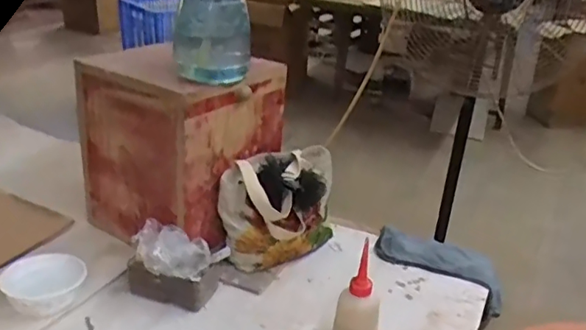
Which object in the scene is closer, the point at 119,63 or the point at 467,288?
the point at 467,288

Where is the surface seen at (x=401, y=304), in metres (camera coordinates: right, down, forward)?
(0.173, 0.222, 0.889)

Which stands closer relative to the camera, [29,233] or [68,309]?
[68,309]

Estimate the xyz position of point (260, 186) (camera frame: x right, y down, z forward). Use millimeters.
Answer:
(-49, 33, 861)

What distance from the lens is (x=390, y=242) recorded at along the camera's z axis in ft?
3.346

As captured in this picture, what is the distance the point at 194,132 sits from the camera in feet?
2.664

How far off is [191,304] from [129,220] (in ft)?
0.717

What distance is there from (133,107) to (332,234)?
424 mm

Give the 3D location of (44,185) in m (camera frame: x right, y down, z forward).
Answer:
(-0.579, 0.049, 1.302)

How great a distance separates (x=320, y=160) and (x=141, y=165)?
0.315 m

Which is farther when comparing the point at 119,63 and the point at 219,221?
the point at 119,63

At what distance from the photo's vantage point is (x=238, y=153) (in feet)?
3.035

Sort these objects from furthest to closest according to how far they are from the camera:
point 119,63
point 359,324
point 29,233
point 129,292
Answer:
point 119,63
point 29,233
point 129,292
point 359,324

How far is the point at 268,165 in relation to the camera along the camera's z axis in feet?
3.022

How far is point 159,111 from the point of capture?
2.693 feet

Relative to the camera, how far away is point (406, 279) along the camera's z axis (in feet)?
3.107

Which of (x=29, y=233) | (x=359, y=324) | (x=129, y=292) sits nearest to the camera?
(x=359, y=324)

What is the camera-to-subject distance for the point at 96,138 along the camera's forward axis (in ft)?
3.043

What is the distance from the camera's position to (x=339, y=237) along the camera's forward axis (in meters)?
1.042

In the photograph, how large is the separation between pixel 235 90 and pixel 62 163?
645 millimetres

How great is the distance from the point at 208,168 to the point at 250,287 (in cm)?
20.4

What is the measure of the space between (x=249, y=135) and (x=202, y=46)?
0.181 metres

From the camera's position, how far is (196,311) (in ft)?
2.715
